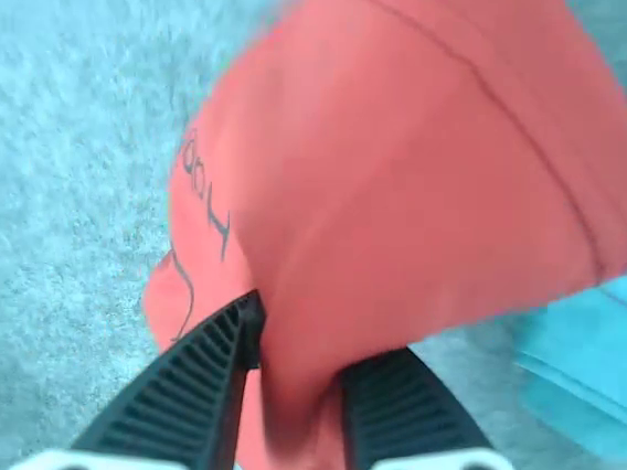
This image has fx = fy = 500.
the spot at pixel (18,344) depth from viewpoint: 10 inches
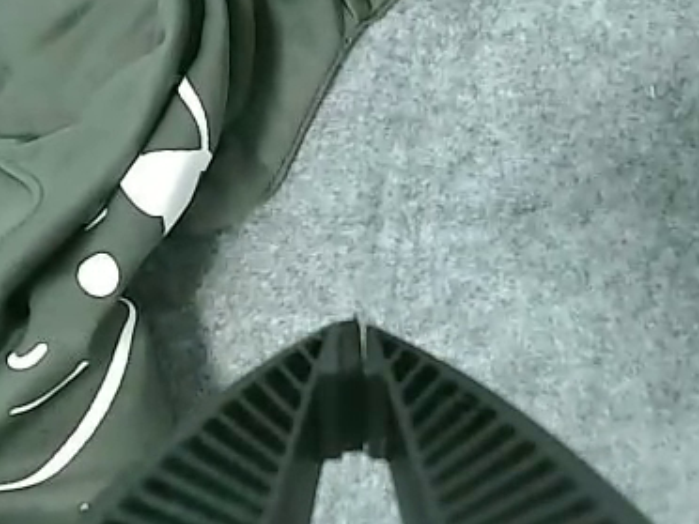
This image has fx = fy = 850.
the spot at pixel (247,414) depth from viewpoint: 4 inches
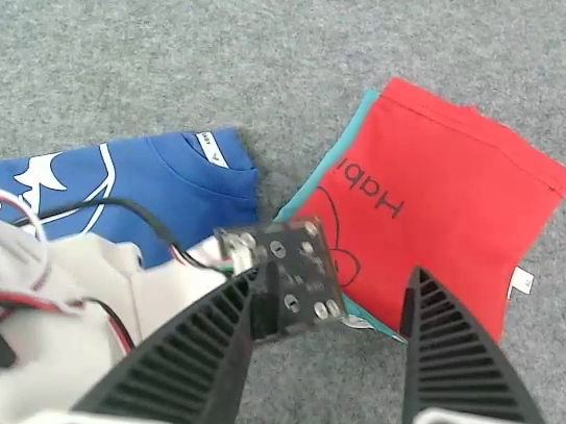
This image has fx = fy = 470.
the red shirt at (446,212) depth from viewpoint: 12 inches
